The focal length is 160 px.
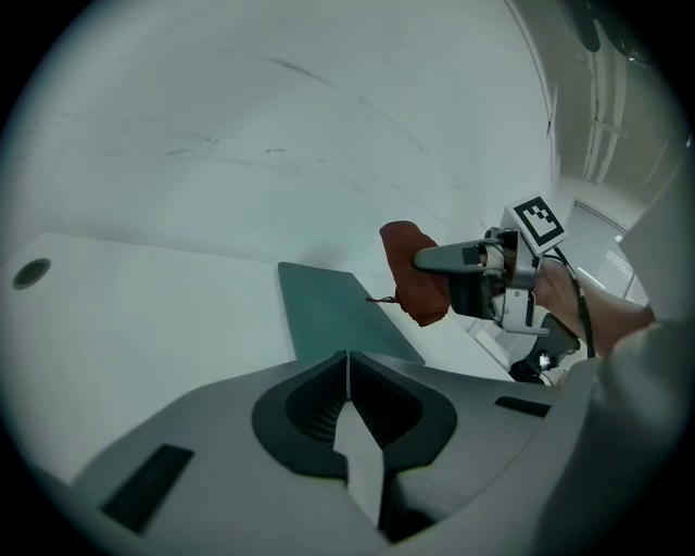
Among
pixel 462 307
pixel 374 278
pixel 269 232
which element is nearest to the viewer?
pixel 462 307

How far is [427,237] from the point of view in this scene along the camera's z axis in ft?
0.717

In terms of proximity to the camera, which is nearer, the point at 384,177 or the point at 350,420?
the point at 350,420

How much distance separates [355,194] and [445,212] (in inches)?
11.55

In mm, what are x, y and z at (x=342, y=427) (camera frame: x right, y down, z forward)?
(-5, 135, 117)

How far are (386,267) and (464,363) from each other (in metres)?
0.276

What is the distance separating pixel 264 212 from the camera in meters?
0.235

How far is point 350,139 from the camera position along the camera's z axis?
0.227m

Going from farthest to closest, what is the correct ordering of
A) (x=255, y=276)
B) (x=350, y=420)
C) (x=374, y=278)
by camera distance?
(x=374, y=278), (x=255, y=276), (x=350, y=420)

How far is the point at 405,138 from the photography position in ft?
0.843

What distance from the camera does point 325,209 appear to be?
0.276 metres

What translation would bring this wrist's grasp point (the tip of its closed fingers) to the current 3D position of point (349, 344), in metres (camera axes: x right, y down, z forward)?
(-0.007, 0.023, 0.066)

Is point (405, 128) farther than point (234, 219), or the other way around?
point (405, 128)

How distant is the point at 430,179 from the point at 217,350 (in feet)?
1.578

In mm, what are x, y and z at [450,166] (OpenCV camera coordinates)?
(259, -282, 333)

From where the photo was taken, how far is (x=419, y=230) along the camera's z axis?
0.228 metres

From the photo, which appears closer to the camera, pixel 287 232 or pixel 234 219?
pixel 234 219

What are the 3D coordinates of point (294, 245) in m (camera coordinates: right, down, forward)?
(-0.097, -0.056, 0.286)

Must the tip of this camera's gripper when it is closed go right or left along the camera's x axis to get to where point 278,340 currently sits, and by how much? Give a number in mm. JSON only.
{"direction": "left", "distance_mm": 80}

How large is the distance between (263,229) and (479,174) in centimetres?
62.5

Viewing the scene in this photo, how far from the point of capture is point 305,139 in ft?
0.666

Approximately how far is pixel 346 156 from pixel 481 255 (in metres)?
0.252

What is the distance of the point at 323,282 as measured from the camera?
26.5 centimetres

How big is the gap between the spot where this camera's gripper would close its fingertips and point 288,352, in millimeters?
79

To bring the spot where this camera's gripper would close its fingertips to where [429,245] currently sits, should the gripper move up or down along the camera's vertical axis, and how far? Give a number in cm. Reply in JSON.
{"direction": "up", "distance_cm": 9.6}

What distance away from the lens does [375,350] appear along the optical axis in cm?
18.1

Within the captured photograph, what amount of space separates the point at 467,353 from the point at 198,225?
529mm
